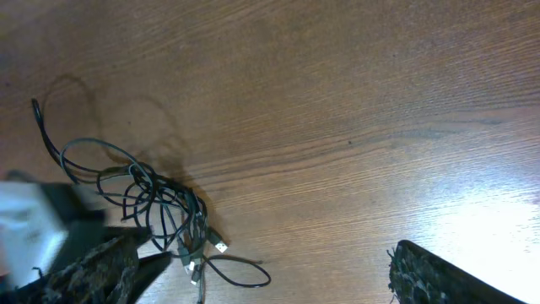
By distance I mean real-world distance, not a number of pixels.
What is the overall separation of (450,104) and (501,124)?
49 mm

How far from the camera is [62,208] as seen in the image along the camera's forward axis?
6.41 inches

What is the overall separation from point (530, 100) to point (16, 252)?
414mm

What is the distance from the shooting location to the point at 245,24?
0.294 metres

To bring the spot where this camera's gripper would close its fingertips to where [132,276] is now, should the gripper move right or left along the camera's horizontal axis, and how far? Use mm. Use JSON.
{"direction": "left", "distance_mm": 45}

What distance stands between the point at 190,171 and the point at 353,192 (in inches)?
7.72

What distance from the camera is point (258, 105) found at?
30.8cm

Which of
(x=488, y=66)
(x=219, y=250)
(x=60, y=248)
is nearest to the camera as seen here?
(x=60, y=248)

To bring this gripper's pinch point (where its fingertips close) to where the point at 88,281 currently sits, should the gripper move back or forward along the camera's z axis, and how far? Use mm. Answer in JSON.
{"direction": "back", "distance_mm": 25}

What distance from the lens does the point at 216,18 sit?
300mm

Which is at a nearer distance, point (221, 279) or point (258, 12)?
point (258, 12)

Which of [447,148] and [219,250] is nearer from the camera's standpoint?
[447,148]

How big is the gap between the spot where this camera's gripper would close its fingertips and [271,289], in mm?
291

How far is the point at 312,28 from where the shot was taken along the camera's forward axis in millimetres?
280

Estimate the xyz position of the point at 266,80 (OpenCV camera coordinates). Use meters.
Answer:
(-0.001, -0.077, 0.300)

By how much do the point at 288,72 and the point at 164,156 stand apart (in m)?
0.186

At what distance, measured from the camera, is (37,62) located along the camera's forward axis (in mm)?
363

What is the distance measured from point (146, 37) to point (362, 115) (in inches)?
10.38

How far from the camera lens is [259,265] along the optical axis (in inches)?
13.61

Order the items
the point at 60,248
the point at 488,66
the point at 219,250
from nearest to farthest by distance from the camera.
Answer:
the point at 60,248 < the point at 488,66 < the point at 219,250

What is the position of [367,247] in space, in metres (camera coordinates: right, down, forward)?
(0.114, 0.110, 0.310)

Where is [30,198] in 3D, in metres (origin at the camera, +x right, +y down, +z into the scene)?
(-0.144, 0.029, 0.165)

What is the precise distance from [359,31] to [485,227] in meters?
0.238

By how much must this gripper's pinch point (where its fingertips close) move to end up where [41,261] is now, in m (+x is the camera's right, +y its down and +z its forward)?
(-0.129, 0.028, 0.060)

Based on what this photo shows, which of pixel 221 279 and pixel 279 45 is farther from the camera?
pixel 221 279

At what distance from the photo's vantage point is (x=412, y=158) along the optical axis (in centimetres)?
28.2

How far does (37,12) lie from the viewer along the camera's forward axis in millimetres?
349
